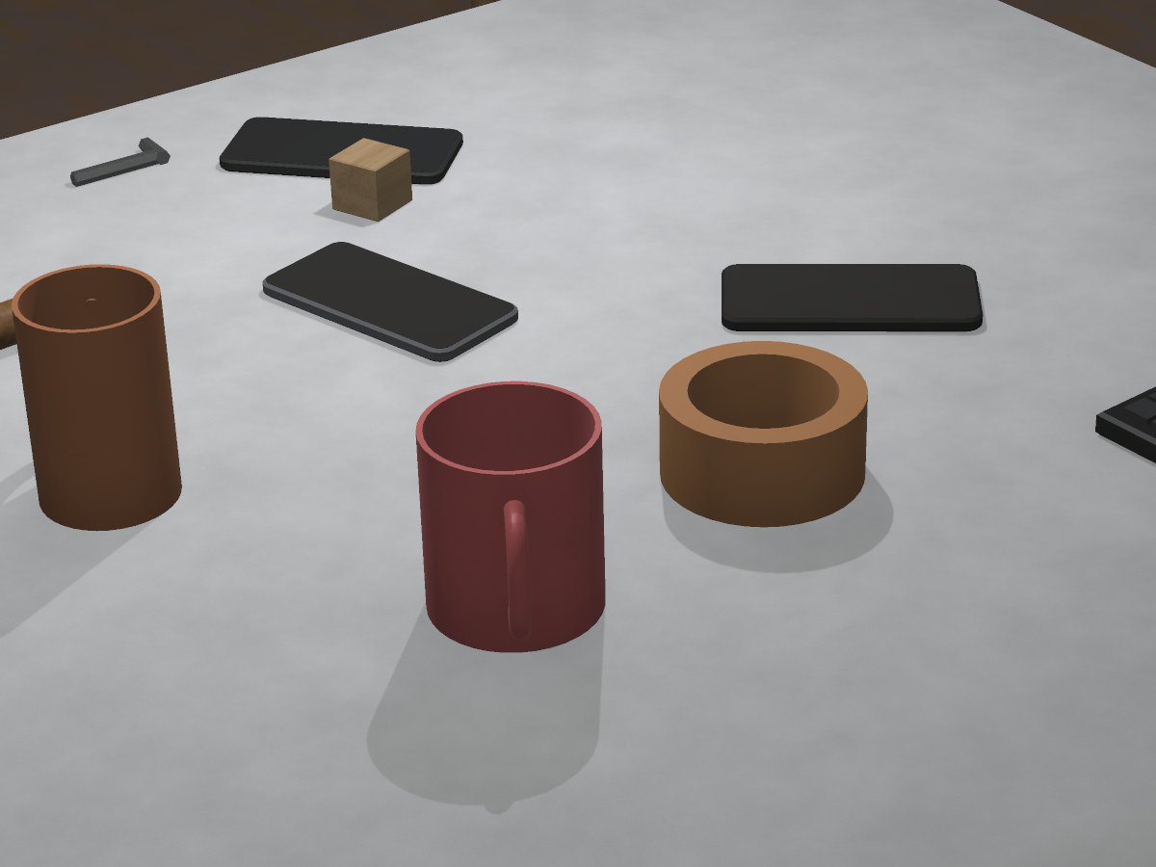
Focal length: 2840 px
Estimate depth: the hex key at <123, 164>. Give it in feet. Reply in plain English.
Answer:
Estimated at 5.8 feet.
I need the actual distance from the phone at <851, 298> to the hex key at <123, 164>, not the on-screen one. Give it in feet. Reply in plain English.
Answer:
Estimated: 1.6 feet.
Identify whichever of the mug at <512, 526> and the phone at <851, 298> lies farther from the camera. Reply in plain English.
Answer:
The more distant is the phone.
